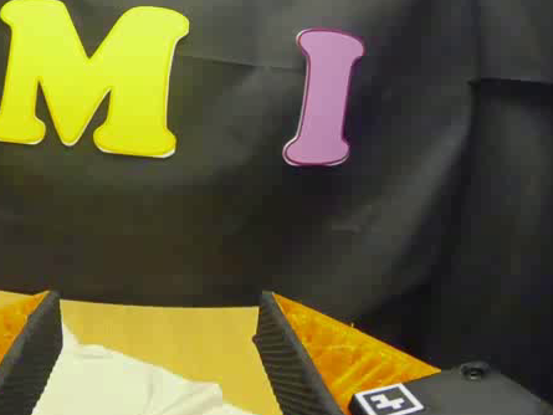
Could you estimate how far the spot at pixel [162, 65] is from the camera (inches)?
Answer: 25.8 inches.
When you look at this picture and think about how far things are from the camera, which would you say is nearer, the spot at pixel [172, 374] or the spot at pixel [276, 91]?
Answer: The spot at pixel [172, 374].
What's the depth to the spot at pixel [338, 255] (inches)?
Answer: 36.8 inches.
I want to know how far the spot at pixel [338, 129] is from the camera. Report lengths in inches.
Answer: 32.2 inches.
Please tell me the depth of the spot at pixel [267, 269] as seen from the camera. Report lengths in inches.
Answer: 34.9 inches.
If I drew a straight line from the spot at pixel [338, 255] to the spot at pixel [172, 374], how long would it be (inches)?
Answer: 19.3 inches.
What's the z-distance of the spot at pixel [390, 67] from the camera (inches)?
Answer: 32.9 inches.
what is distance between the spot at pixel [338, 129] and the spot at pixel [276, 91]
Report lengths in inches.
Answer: 6.5 inches.
